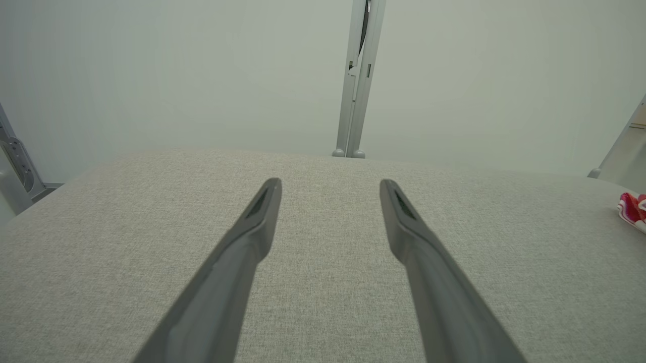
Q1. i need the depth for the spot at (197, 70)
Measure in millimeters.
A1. 654 mm

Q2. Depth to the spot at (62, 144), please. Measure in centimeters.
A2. 72.6 cm

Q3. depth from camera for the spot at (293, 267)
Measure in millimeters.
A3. 232 mm

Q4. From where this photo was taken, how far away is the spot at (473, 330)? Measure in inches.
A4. 2.0 in

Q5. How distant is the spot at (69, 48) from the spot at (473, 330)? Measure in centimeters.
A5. 95.7 cm

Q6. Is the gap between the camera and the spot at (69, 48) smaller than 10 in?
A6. no

